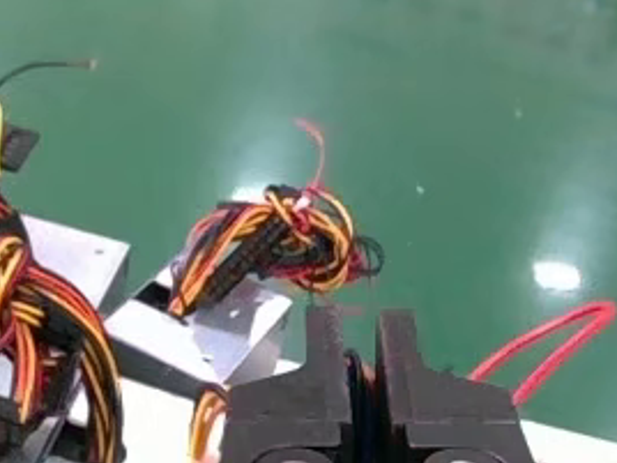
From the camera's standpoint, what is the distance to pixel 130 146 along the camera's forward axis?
8.290ft

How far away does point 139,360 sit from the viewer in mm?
419

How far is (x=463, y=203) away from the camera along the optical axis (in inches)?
102.04

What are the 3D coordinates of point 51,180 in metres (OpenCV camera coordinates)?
(-0.600, -0.114, 2.357)

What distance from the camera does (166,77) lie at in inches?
110.72

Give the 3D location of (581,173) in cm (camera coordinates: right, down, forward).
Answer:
(75.7, -15.4, 283.2)

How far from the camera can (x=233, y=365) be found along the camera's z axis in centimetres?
42.4

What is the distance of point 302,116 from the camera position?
2791mm

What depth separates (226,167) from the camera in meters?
2.534

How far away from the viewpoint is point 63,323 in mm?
341

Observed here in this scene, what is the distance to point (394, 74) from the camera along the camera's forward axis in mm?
3095
